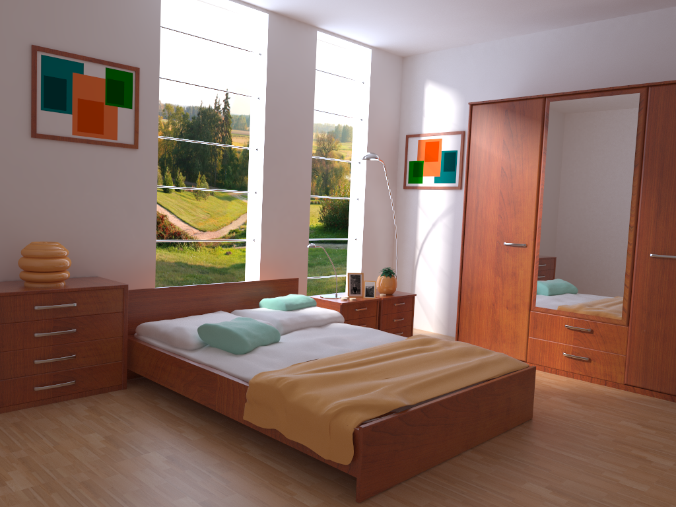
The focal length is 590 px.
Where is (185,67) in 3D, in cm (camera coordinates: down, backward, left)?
(-199, -625, 163)

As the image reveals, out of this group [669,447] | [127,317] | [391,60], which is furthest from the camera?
[391,60]

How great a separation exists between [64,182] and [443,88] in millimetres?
3356

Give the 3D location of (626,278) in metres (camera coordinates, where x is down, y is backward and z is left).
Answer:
(0.16, -3.83, -1.89)

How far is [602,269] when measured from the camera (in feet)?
12.9

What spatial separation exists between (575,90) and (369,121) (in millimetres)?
1767

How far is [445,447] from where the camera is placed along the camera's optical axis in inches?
103

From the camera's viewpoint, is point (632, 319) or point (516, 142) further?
point (516, 142)

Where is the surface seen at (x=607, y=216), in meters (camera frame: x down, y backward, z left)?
(-0.25, -3.91, -1.79)

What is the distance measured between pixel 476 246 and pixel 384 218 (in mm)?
1247

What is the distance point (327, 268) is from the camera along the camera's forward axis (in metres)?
7.35

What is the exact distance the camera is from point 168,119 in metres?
6.18

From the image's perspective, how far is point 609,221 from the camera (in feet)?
12.8

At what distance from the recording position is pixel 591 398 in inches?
144

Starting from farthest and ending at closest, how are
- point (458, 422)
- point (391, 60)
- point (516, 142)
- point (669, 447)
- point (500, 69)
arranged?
point (391, 60), point (500, 69), point (516, 142), point (669, 447), point (458, 422)

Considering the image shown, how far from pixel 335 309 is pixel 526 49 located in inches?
103

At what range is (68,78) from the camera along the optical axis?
345cm

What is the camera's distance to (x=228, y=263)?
6738 mm

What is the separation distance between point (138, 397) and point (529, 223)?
2902 mm

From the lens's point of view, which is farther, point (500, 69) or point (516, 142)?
point (500, 69)

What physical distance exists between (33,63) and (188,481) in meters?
2.47

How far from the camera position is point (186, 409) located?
3.15 metres

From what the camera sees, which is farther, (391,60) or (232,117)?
(232,117)
